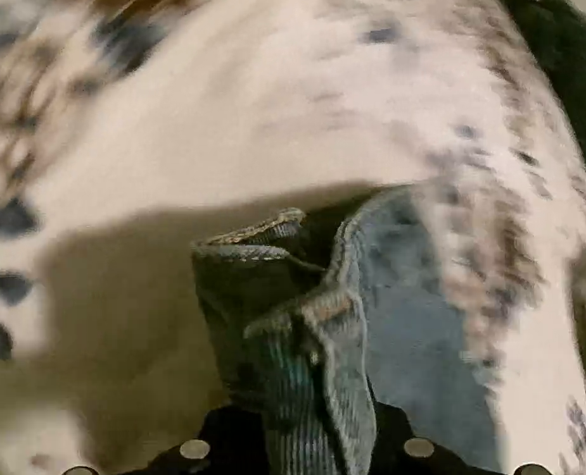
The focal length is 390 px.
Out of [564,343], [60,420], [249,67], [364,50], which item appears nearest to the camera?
[60,420]

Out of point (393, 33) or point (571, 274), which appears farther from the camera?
point (571, 274)

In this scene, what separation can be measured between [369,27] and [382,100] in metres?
0.078

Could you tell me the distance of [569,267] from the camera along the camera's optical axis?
371 millimetres

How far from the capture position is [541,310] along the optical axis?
0.915 ft

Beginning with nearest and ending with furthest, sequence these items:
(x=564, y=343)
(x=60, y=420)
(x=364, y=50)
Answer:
(x=60, y=420)
(x=364, y=50)
(x=564, y=343)

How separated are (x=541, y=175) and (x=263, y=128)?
397 millimetres

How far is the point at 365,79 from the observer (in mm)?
225

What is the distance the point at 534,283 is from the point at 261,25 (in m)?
0.286

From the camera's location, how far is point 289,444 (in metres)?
0.067

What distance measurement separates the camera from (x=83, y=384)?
4.40 inches

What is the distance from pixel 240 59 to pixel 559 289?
35.8cm

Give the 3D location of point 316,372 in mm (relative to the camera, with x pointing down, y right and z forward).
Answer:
(24, 4, 67)

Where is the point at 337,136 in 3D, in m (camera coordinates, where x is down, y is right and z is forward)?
(-0.052, 0.022, 0.195)

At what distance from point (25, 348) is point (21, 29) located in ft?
0.486

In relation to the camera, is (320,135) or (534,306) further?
(534,306)

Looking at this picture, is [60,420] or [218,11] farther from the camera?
[218,11]

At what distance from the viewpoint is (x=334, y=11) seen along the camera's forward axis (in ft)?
0.782

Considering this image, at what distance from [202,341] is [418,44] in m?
0.299

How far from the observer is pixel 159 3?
17.4 cm

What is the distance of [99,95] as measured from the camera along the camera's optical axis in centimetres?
14.4

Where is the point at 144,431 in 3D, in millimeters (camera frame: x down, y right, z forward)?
(67, -53, 117)

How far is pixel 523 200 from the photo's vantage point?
0.326 meters
